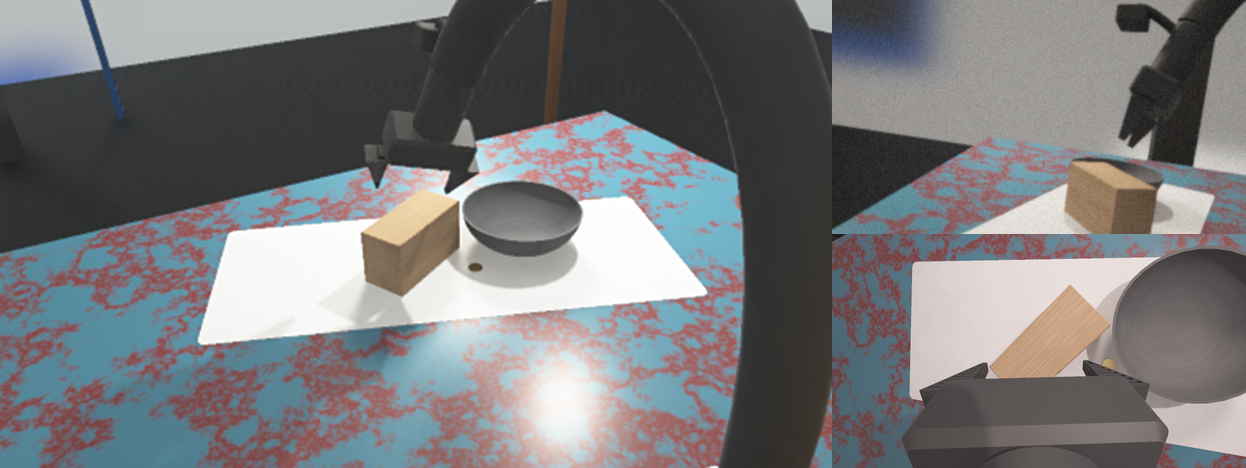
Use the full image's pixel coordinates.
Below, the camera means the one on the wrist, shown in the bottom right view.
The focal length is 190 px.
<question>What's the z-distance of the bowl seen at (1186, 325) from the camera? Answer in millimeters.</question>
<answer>The camera is 231 millimeters from the bowl seen at (1186, 325).</answer>
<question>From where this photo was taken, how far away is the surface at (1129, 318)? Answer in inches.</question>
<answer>Roughly 9.3 inches.</answer>
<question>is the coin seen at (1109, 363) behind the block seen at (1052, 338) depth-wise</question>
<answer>yes</answer>
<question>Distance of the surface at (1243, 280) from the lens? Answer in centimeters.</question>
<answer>19.4 centimeters, roughly.</answer>
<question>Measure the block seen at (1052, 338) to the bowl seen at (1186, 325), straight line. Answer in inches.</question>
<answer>Roughly 6.8 inches in a straight line.</answer>
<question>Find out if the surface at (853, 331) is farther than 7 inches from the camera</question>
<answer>yes</answer>
